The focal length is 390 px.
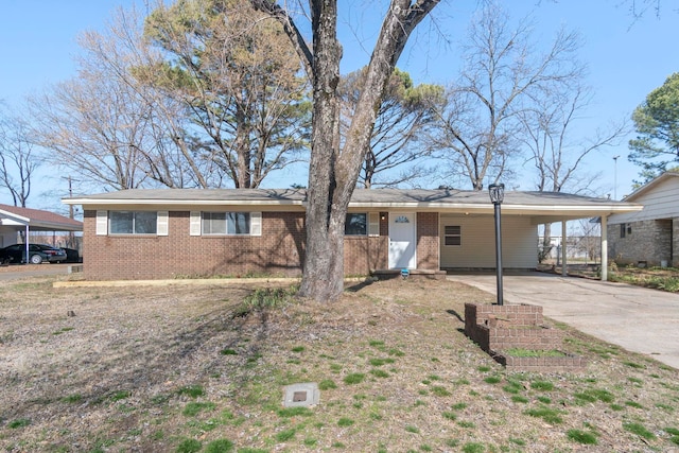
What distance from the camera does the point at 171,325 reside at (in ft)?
20.2

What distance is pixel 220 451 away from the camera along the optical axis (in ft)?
8.83

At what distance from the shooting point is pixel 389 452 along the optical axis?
2.70 m

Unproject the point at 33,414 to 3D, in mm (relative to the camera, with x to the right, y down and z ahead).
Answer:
(-2589, 1588, 3293)

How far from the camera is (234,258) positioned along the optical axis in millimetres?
12203

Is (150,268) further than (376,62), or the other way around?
(150,268)

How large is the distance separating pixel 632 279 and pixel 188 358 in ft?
41.9

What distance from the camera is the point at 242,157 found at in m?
19.6

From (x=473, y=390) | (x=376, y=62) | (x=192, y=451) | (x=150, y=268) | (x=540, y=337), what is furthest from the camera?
(x=150, y=268)

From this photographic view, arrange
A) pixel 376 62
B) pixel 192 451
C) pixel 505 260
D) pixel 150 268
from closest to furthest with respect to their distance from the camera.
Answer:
1. pixel 192 451
2. pixel 376 62
3. pixel 150 268
4. pixel 505 260

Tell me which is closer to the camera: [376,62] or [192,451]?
[192,451]

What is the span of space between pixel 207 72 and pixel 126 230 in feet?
28.4

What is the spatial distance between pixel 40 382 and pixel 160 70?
623 inches

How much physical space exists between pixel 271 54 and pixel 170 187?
29.6 feet

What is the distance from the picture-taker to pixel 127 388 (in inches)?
148

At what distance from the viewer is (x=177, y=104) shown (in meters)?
17.6

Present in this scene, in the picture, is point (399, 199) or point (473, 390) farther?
point (399, 199)

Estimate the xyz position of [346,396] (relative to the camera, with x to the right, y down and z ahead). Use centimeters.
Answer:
(6, 156, 357)

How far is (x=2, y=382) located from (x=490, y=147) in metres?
22.9

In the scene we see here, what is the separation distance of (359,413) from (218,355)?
2.13 meters

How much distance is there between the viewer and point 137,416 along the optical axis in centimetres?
321

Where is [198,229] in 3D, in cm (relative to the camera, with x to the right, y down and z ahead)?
(-437, 10, 1211)

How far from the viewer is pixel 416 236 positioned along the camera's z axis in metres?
12.5
